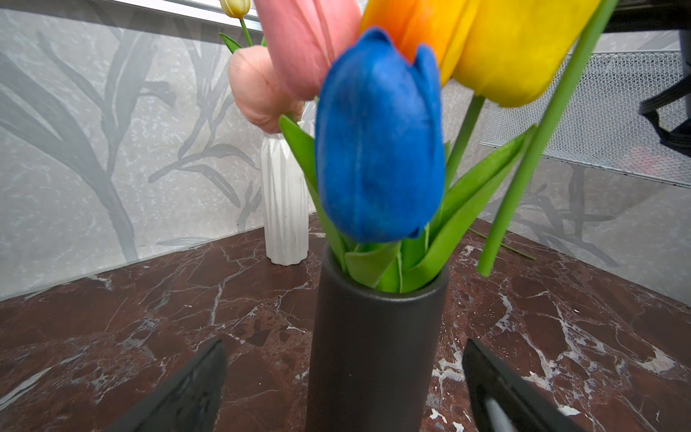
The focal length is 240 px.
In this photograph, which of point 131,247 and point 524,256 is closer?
point 131,247

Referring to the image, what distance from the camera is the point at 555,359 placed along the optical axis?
32.9 centimetres

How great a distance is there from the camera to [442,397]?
27.8cm

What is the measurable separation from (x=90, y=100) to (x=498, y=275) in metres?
0.756

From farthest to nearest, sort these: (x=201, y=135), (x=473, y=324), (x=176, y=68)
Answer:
(x=201, y=135), (x=176, y=68), (x=473, y=324)

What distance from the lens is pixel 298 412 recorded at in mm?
257

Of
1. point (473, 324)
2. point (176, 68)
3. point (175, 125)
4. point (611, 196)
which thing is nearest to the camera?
point (473, 324)

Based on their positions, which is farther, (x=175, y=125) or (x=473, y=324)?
(x=175, y=125)

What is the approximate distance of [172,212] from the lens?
1.604ft

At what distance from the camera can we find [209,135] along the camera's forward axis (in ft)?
1.592

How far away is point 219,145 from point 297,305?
1.137 feet

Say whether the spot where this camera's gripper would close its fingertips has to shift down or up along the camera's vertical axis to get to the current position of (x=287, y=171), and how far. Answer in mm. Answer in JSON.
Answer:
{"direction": "up", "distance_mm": 117}

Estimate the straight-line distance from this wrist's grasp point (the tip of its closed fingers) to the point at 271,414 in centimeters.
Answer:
22.8

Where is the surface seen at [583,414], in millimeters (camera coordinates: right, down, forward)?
(270, 210, 272)

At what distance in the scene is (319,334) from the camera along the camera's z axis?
126 millimetres

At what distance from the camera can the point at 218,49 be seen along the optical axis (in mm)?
445

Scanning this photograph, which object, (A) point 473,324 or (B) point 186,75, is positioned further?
(B) point 186,75

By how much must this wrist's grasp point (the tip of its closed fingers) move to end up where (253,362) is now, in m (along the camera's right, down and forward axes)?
(-0.112, 0.119, 0.205)

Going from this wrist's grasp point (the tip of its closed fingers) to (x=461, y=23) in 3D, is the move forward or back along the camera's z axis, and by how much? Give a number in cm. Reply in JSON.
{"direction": "back", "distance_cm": 3.1}

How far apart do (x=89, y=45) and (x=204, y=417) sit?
511 millimetres

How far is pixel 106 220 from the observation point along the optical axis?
0.428 meters

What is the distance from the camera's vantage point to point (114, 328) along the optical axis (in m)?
0.324

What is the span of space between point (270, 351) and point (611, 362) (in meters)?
0.464

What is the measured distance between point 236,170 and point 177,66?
198 mm

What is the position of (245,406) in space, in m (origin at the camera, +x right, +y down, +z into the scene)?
(-0.106, 0.191, 0.258)

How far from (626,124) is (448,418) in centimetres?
57.8

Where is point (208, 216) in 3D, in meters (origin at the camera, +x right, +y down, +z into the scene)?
(-0.301, 0.004, 0.536)
